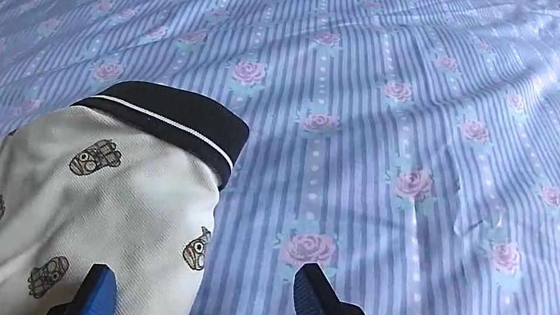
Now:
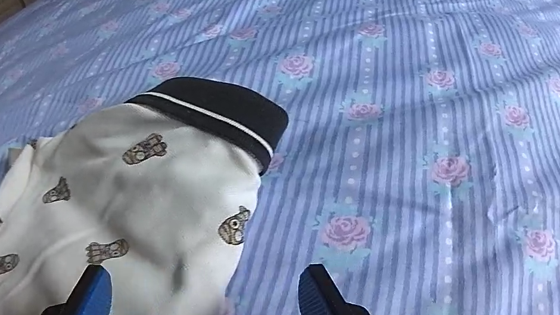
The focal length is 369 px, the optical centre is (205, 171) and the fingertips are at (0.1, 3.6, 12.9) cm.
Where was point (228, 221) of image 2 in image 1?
[192, 243]
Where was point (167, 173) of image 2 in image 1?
[122, 186]
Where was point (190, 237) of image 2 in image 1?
[151, 261]
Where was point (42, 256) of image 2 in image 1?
out of view
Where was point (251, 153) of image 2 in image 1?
[211, 165]
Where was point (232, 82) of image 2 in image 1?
[182, 88]
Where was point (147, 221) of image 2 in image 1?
[100, 240]
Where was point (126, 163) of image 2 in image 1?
[74, 173]
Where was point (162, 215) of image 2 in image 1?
[117, 234]
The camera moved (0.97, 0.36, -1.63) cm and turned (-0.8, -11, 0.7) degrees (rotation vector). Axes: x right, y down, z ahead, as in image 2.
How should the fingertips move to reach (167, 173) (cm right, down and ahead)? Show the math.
Same point in image 1: (122, 186)
Lens distortion: too large to triangulate
Estimated depth ≈ 16.7 cm
Right of the camera = (x − centre x) × depth / focal length = (167 − 205) × 16.7 / 369 = -1.7 cm
Down from the camera = (y − centre y) × depth / focal length = (173 − 171) × 16.7 / 369 = 0.1 cm
Offset = (right, down, depth) − fingertips = (-1.7, 0.1, 16.7) − (0.1, 3.6, 12.9) = (-1.8, -3.5, 3.8) cm
Between the fingers? no
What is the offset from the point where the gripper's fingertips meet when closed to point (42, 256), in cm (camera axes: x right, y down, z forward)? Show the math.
Same point in image 1: out of view, so can't triangulate
Estimated depth ≈ 17.2 cm
Right of the camera ≈ -8.4 cm
Down from the camera ≈ 4.3 cm
Offset = (right, down, depth) − fingertips = (-8.4, 4.3, 17.2) − (0.1, 3.6, 12.9) = (-8.5, 0.7, 4.3) cm
Between the fingers? no
